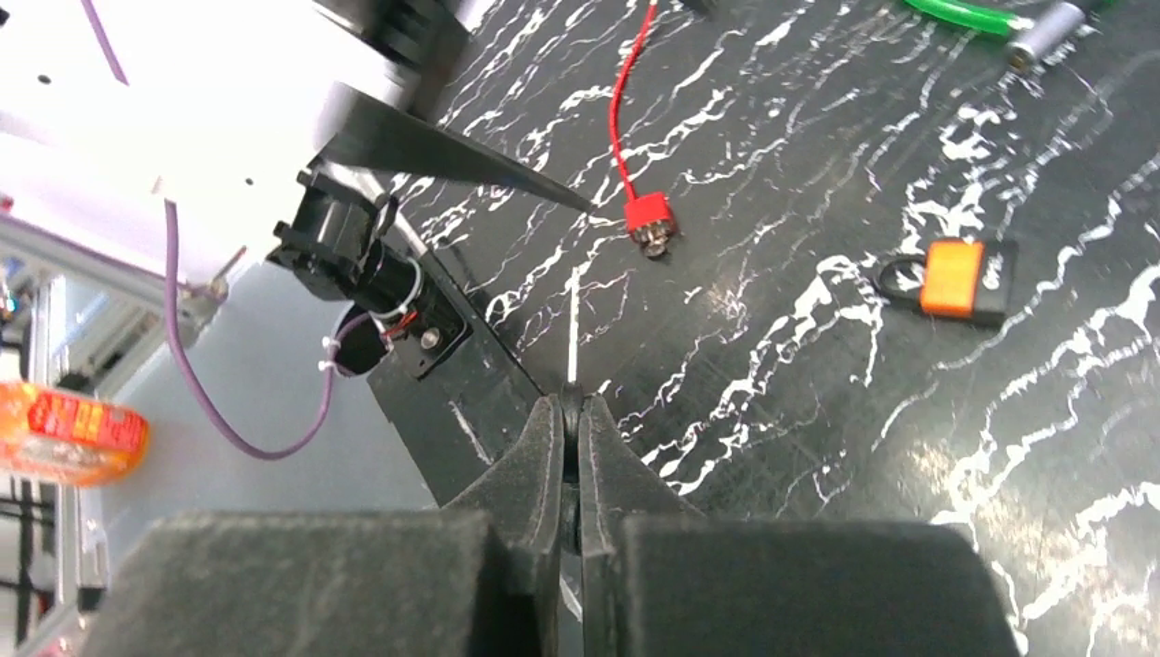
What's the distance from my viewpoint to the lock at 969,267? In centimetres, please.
Approx. 33.0 cm
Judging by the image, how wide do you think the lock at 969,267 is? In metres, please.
Approx. 0.046 m
